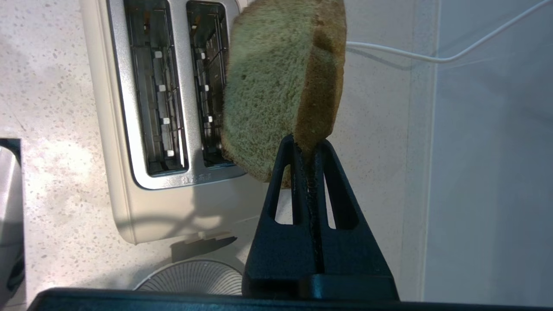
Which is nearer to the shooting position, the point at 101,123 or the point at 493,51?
the point at 101,123

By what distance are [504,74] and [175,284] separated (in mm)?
571

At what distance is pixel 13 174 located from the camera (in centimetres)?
29.9

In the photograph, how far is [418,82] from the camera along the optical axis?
53.5 cm

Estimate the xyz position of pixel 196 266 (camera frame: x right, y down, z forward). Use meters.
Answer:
(-0.105, 0.145, 0.364)

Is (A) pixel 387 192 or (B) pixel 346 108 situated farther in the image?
(A) pixel 387 192

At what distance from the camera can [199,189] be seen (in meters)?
0.214

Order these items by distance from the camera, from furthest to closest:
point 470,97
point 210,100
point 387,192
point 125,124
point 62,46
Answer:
point 387,192 → point 470,97 → point 62,46 → point 210,100 → point 125,124

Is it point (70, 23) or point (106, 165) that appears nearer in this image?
point (106, 165)

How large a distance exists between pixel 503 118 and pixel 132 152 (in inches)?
20.13

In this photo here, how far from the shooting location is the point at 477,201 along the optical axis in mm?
458

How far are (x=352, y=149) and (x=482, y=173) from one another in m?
0.211

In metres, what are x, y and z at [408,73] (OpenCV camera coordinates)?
(0.253, -0.159, 0.535)

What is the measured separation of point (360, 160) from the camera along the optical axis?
50.2cm

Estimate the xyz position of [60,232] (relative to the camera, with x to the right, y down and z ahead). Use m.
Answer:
(-0.248, 0.088, 0.317)

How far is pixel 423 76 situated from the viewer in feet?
1.739

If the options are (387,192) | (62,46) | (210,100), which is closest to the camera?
(210,100)

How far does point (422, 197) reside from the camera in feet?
1.769

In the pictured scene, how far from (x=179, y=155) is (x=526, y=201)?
1.575ft

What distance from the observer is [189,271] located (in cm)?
36.2

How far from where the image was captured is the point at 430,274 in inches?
20.96

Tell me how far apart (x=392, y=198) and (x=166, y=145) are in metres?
0.467

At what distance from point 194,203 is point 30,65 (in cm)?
25.3
